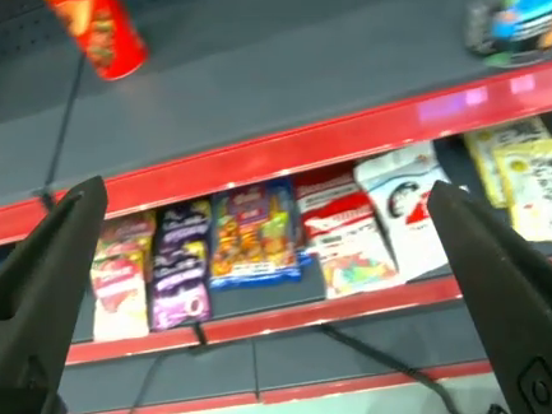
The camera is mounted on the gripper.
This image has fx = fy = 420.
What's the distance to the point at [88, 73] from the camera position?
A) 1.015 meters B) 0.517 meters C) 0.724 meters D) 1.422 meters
B
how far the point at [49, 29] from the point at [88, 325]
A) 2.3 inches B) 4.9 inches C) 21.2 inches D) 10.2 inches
C
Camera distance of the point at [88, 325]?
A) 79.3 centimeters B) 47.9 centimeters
A
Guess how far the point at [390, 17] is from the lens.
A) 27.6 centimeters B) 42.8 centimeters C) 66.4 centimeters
B
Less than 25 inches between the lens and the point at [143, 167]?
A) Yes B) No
A
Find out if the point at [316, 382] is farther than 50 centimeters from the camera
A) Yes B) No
A
